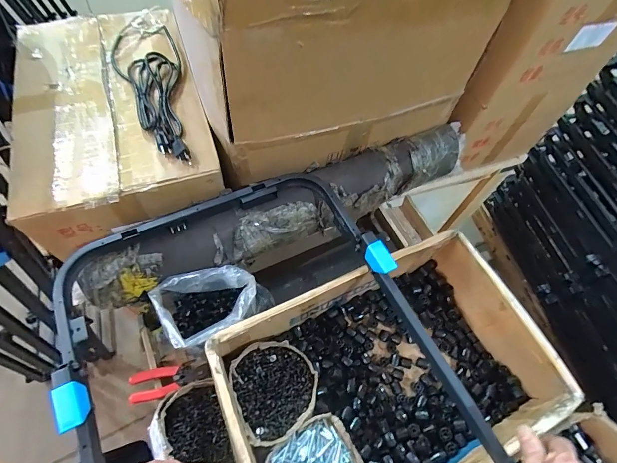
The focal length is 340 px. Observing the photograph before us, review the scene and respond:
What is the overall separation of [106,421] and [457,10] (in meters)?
1.552

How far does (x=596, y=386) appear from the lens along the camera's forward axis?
1.190 m

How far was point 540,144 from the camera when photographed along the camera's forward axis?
1.270 meters

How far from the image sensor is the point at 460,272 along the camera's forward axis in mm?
719

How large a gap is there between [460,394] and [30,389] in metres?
1.896

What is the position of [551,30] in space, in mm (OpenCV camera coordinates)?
(441, -365, 618)

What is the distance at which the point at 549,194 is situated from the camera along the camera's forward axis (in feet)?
4.260

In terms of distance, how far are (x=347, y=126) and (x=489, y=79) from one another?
31.6 cm

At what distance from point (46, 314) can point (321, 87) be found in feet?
2.925

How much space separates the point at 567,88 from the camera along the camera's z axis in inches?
31.42

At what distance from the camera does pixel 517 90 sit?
734 mm

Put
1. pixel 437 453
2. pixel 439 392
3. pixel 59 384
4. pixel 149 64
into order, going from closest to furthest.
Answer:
pixel 59 384 → pixel 437 453 → pixel 439 392 → pixel 149 64

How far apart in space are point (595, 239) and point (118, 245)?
1351 millimetres

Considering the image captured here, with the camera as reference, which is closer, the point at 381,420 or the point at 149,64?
the point at 381,420

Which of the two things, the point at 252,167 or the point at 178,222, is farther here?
the point at 252,167

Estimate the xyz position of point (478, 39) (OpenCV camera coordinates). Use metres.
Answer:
(0.304, -0.344, 0.611)

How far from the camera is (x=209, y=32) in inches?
18.45

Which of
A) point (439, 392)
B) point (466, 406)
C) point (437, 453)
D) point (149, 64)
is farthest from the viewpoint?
point (149, 64)

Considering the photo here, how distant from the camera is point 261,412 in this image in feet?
1.959

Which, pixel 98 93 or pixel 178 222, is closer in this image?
pixel 178 222

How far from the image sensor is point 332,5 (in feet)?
1.492

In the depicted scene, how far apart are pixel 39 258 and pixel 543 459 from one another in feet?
2.817

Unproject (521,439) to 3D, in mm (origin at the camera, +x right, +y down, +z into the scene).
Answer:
(259, 254, 416)
